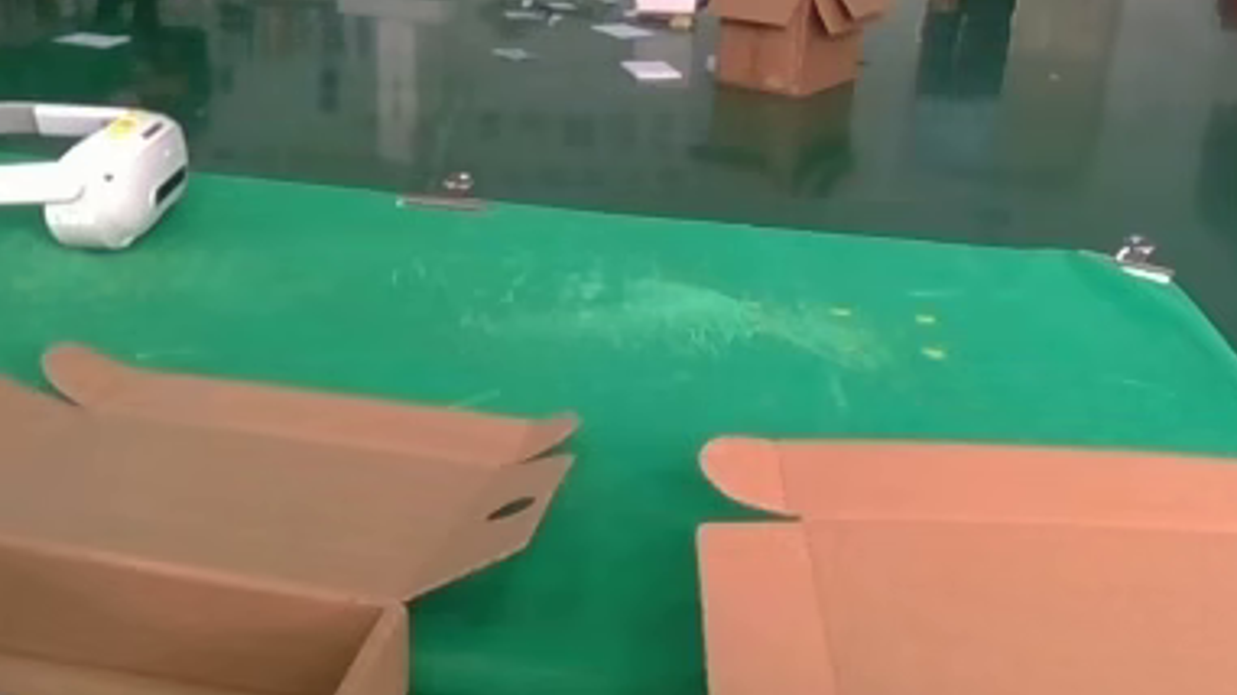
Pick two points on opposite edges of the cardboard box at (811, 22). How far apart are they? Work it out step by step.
Actual size ≈ 53.5 cm
Endpoints: (723, 36), (883, 12)
Size in the image = √((883 − 723)² + (36 − 12)²) = 162 px
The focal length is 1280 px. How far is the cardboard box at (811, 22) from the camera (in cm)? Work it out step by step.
Depth = focal length × actual size ÷ size in the image = 1280 × 53.5 ÷ 162 = 422.7 cm
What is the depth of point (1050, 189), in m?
3.619
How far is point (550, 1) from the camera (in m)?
5.565
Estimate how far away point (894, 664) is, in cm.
44.3
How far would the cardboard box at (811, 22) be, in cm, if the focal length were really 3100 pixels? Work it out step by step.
Depth = focal length × actual size ÷ size in the image = 3100 × 53.5 ÷ 162 = 1023.8 cm
